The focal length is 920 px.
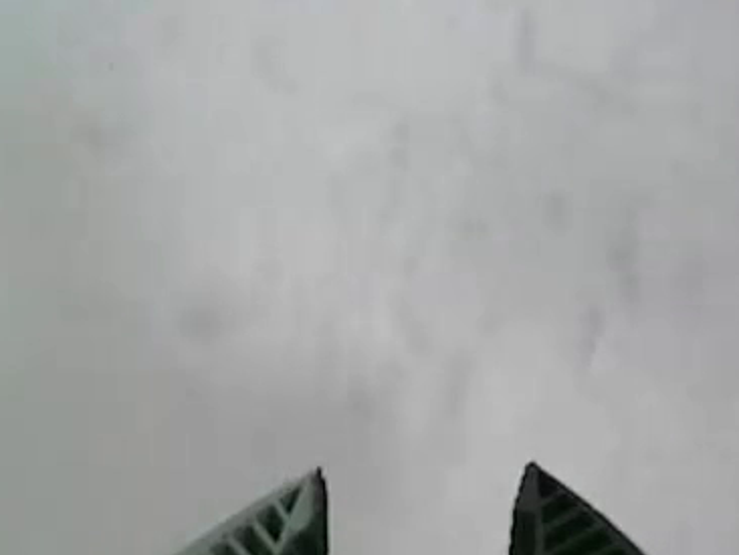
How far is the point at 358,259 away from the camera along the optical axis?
15.9cm

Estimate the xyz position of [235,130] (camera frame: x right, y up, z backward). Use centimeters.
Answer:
(-2.4, 2.6, -16.6)

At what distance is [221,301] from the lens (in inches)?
6.35

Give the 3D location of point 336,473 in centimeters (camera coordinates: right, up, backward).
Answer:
(-0.6, -3.3, -15.4)

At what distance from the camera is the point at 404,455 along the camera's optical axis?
0.502ft

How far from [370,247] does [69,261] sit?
0.181 feet

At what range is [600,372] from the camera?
0.151 m

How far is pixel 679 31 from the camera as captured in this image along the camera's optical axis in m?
0.157

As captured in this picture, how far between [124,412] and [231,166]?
0.156ft

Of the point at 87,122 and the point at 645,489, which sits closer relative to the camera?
the point at 645,489

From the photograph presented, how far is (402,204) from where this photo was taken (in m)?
0.160

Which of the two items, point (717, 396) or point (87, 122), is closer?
point (717, 396)

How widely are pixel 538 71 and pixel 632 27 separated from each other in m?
0.017

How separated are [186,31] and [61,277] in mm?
50

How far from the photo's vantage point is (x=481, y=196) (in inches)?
6.22

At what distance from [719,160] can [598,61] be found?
0.026m

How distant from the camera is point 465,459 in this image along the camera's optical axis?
152 mm

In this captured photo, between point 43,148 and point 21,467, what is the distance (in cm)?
5.8

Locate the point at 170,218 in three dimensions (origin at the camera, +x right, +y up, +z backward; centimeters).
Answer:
(-3.6, 1.0, -16.5)

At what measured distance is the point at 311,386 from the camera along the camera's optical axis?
0.157m
